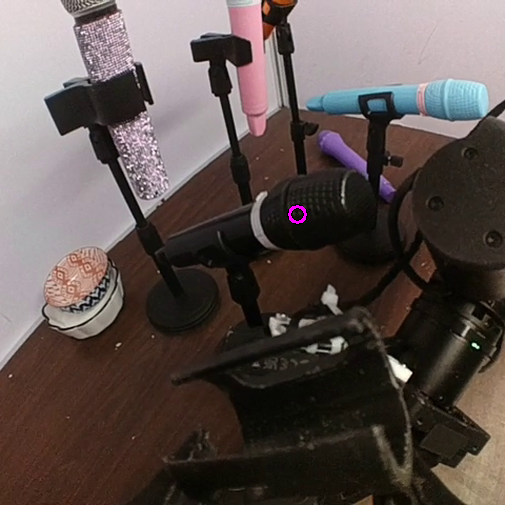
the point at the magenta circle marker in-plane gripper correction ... right 0.1 cm / up 3.3 cm
